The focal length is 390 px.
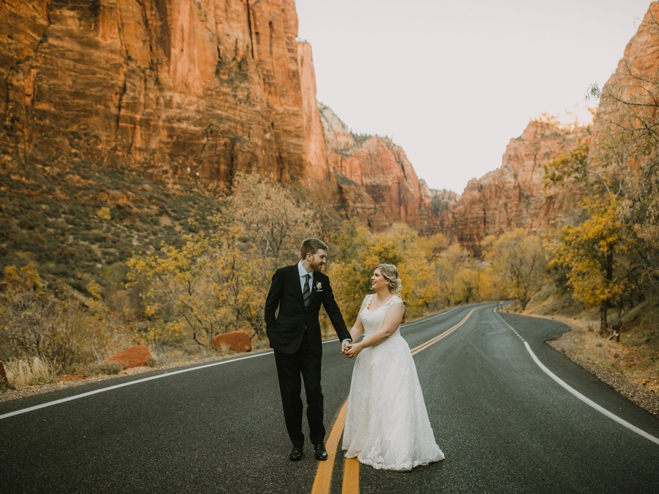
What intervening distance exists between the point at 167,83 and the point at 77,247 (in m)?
32.7

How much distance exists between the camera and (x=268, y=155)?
62.2m

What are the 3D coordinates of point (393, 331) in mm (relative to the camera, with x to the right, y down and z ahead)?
(604, 806, 3751)

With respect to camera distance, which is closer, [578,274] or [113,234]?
[578,274]

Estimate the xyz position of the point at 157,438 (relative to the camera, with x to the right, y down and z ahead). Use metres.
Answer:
(-1.76, 1.96, 3.97)

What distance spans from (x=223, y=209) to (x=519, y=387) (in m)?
19.1

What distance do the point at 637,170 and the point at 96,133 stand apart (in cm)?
4986

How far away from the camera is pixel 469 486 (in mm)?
3170

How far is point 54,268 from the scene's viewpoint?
25.5 m

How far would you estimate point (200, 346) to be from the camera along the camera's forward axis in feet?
57.8

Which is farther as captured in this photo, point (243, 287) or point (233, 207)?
point (233, 207)

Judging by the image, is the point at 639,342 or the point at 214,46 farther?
the point at 214,46

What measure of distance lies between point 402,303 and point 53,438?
3.63 metres

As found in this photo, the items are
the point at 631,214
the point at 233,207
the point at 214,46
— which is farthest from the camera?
the point at 214,46

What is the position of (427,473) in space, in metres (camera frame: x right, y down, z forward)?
(0.84, 1.95, 3.42)

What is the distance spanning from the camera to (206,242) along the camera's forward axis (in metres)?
15.6

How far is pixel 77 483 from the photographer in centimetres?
294

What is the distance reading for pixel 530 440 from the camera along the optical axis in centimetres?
435

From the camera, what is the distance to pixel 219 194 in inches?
2018

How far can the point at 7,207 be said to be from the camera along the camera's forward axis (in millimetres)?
28760

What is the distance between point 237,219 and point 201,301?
169 inches

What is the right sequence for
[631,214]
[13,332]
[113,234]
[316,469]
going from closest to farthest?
[316,469] < [13,332] < [631,214] < [113,234]

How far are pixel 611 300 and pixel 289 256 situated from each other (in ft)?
50.3
